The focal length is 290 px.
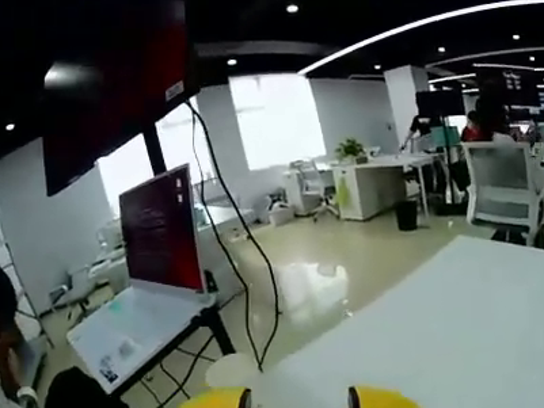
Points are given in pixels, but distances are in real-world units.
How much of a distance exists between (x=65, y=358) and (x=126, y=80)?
2.734 metres

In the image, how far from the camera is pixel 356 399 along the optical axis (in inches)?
3.25

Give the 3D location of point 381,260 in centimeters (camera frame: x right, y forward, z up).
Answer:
(98.6, 240.2, -49.5)

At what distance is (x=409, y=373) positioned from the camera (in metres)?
0.323

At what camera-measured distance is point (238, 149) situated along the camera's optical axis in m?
4.792

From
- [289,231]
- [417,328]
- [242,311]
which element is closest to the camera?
[417,328]

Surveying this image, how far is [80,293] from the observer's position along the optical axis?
2470 millimetres

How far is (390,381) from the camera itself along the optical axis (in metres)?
0.321

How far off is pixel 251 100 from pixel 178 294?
4797 mm

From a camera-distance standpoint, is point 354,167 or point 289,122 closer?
point 354,167

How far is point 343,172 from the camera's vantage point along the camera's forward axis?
3683 millimetres

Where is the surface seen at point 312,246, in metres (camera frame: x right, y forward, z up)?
(0.467, 3.241, -0.481)

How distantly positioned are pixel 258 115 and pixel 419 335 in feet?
16.123

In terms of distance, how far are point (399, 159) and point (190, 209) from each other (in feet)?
11.829

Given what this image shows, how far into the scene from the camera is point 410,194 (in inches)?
163.03

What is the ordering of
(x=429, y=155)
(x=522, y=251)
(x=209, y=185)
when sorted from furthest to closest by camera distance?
1. (x=209, y=185)
2. (x=429, y=155)
3. (x=522, y=251)

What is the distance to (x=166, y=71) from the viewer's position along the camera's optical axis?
0.295 metres

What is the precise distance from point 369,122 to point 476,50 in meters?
2.937

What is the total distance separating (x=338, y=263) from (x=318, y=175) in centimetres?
203.8

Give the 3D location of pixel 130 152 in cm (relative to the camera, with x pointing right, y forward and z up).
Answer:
(-205.1, 379.2, 81.9)

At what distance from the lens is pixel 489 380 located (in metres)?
0.248

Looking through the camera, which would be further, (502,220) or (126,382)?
(502,220)

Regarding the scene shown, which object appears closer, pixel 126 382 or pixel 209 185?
pixel 126 382
